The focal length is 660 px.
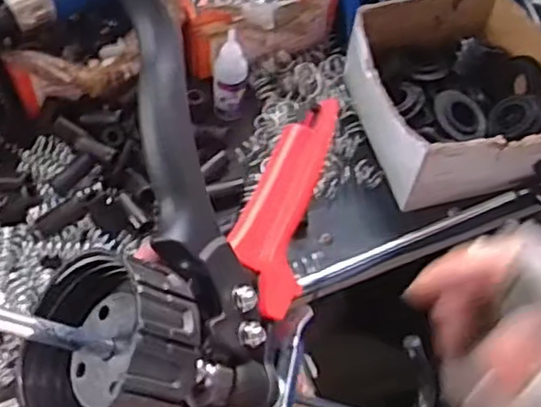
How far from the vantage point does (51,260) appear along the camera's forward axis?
439mm

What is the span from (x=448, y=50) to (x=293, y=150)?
0.266 metres

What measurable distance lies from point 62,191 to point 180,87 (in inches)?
8.41

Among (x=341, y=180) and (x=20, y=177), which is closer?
(x=20, y=177)

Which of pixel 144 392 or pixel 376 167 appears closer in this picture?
pixel 144 392

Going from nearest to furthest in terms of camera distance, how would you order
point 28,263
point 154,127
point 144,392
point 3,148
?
point 144,392 → point 154,127 → point 28,263 → point 3,148

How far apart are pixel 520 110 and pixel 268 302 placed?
0.297 meters

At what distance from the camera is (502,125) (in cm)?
50.3

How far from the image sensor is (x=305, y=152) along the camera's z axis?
34.6cm

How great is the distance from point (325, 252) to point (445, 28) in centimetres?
21.8

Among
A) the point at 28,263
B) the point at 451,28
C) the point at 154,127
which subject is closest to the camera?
the point at 154,127

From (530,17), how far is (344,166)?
0.197m

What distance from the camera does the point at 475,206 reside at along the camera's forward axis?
20.01 inches

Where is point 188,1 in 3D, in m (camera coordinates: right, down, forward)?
(-0.062, -0.154, 0.502)

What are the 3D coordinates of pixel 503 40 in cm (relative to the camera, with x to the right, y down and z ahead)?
(18.9, -13.2, 54.5)

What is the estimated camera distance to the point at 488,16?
545mm

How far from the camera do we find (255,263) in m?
0.303

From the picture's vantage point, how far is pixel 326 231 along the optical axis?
48.7cm

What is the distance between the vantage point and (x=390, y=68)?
523 millimetres

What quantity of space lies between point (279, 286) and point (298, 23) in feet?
0.933

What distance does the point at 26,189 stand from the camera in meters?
0.452

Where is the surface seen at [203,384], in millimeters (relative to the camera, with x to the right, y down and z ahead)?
(-27, 74, 269)
